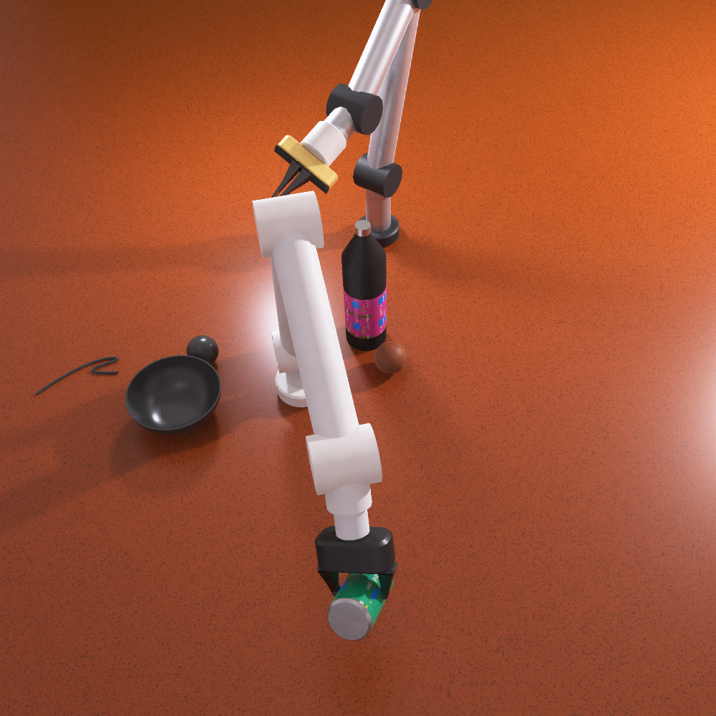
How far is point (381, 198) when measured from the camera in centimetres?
180.2

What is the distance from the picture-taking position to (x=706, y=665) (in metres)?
1.23

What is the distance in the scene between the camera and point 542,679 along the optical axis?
122.3 centimetres

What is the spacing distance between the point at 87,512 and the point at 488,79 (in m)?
1.72

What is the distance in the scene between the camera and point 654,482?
4.746 ft

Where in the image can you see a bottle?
(364, 289)

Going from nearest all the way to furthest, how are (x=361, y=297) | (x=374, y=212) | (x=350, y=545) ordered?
1. (x=350, y=545)
2. (x=361, y=297)
3. (x=374, y=212)

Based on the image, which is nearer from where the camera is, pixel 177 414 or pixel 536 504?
pixel 536 504

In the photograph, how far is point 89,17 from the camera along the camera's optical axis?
106.84 inches

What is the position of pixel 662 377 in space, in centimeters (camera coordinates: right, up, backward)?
(62.7, -4.1, -160.6)

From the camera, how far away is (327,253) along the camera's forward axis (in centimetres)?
188.3

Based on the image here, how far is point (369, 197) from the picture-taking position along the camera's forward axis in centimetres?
181.1

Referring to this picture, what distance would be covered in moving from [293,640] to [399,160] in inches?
52.13

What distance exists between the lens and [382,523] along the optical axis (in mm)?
1407

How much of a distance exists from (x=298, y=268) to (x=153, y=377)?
62.7 centimetres

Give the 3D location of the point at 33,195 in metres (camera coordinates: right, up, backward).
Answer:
(-0.860, 0.431, -2.067)

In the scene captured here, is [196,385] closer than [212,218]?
Yes

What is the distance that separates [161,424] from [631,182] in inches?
52.51
